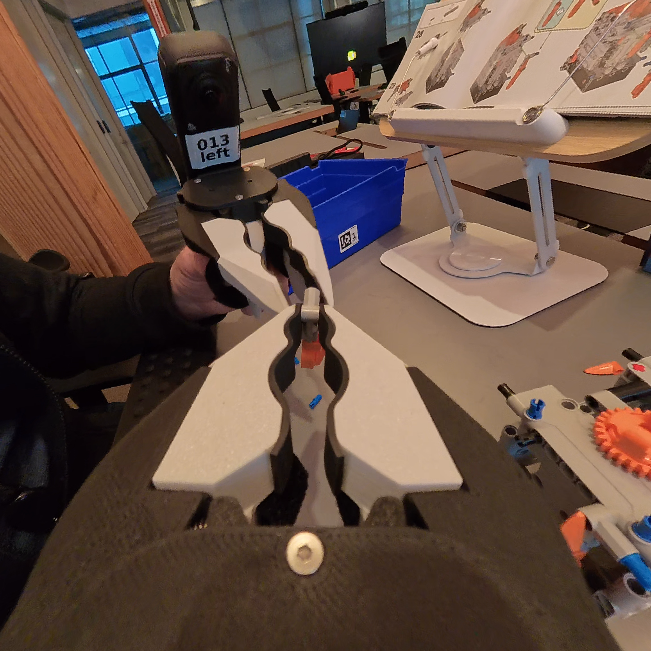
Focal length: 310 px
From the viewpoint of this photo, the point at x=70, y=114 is 3641 mm away.
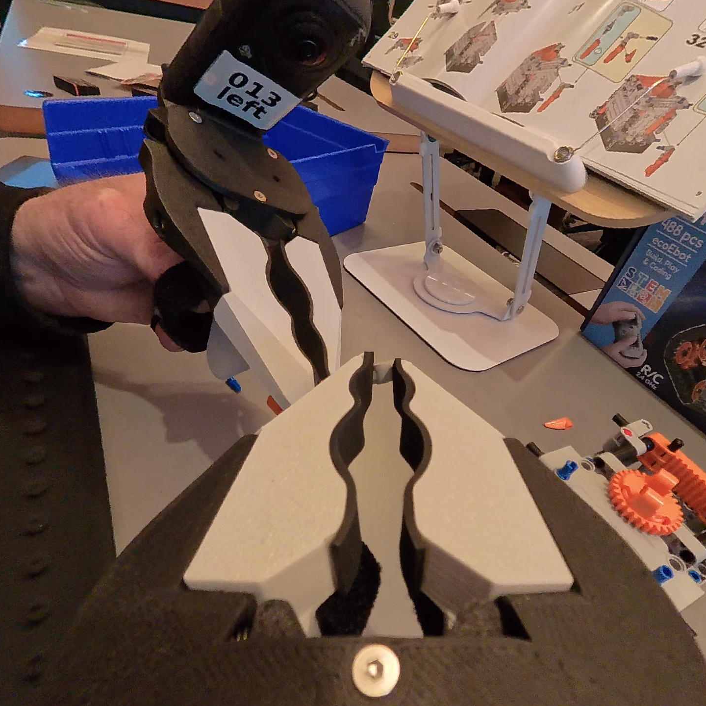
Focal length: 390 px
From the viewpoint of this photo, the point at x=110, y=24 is 1247 mm away.
